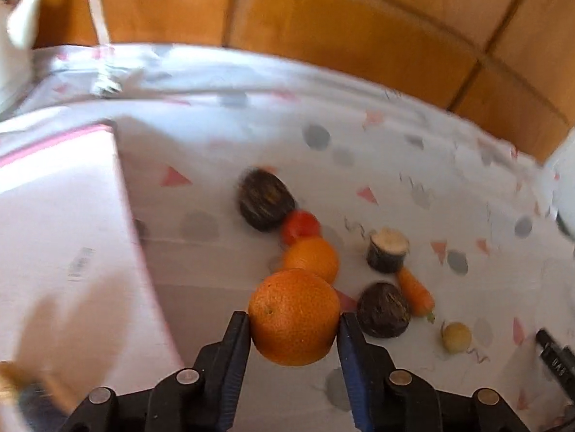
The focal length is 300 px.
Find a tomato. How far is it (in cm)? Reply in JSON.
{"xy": [300, 226], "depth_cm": 21.8}
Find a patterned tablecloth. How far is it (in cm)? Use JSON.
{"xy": [392, 155], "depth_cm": 33.4}
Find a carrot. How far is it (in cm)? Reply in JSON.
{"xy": [414, 287], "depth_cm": 22.6}
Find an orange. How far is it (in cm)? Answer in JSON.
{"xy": [293, 316], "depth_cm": 10.8}
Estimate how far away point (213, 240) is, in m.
0.213
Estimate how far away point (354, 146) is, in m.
0.322
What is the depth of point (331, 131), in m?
0.314
